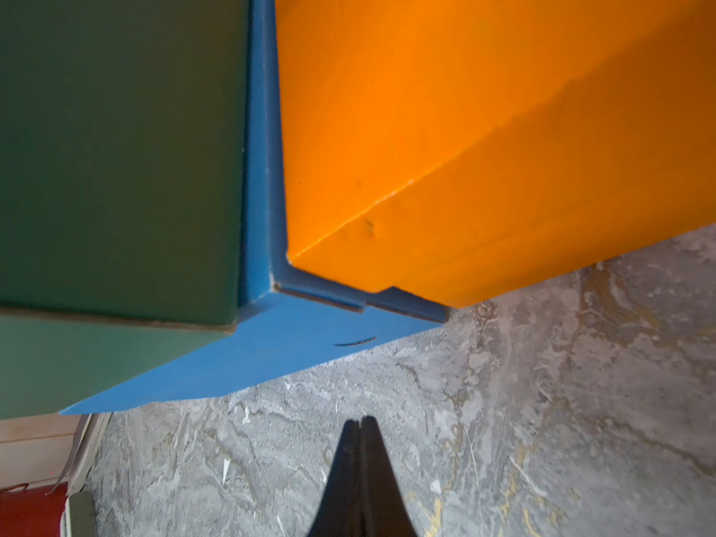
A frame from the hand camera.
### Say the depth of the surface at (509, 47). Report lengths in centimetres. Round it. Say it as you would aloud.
five centimetres

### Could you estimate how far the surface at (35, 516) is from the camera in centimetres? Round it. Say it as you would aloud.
forty-nine centimetres

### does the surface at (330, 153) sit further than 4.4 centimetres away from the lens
yep

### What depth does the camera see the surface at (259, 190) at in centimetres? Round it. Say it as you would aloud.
ten centimetres

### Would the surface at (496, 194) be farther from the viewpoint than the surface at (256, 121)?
nope

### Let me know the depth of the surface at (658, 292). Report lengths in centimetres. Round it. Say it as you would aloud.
twelve centimetres

